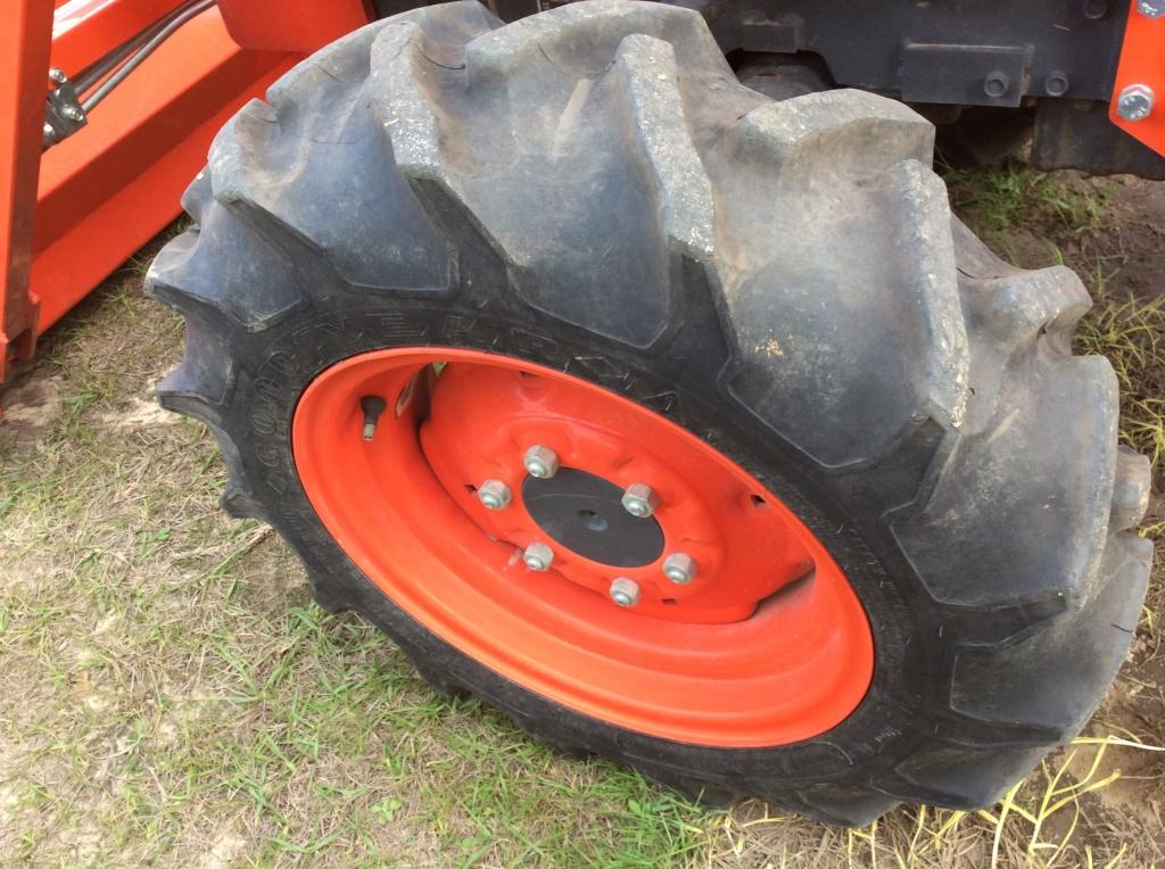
Would you say the orange wheel rim located at (568, 613) lies more than 280 cm from where the camera is?
(A) Yes
(B) No
-> B
Is the black hub cap located at (592, 519) more than 200 cm from where the picture was taken?
(A) No
(B) Yes
-> A
Of the large tread lug located at (860, 322) and the surface at (694, 722), which one is farther from the camera?
(A) the surface at (694, 722)
(B) the large tread lug located at (860, 322)
-> A
Range to the surface at (903, 218)?
(A) 92.5 cm
(B) 390.8 cm
(C) 803.3 cm
(D) 190.1 cm
-> A
Which object has the greater depth, the surface at (655, 539) or the surface at (299, 696)?
(A) the surface at (655, 539)
(B) the surface at (299, 696)
-> B
how far is it the large tread lug located at (860, 322) to the black hub cap located at (592, 519)
(A) 49.9 cm
(B) 78.6 cm
(C) 123.8 cm
(D) 31.7 cm
-> D
